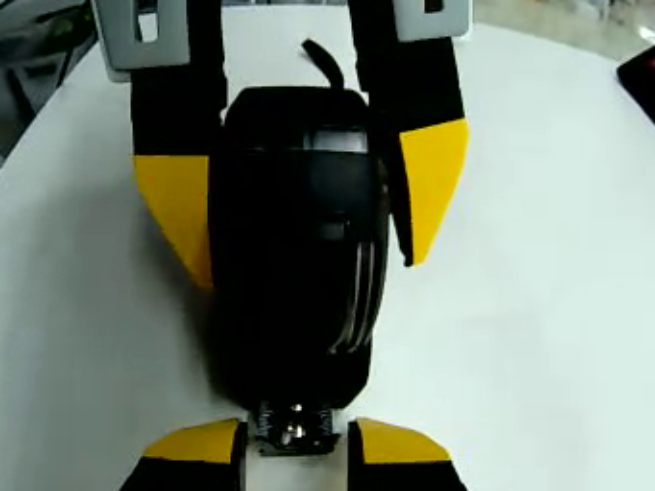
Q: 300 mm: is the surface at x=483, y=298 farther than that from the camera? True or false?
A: false
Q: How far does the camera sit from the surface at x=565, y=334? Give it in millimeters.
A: 158 mm
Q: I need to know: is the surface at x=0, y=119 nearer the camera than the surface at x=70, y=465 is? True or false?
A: false
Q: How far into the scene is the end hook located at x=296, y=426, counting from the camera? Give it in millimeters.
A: 121 mm
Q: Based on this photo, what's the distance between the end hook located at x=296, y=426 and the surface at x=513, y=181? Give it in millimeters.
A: 178 mm
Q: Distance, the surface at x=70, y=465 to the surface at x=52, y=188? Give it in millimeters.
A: 151 mm
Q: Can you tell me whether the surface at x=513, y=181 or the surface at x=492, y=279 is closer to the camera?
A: the surface at x=492, y=279
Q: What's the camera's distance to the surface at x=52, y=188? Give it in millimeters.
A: 189 mm
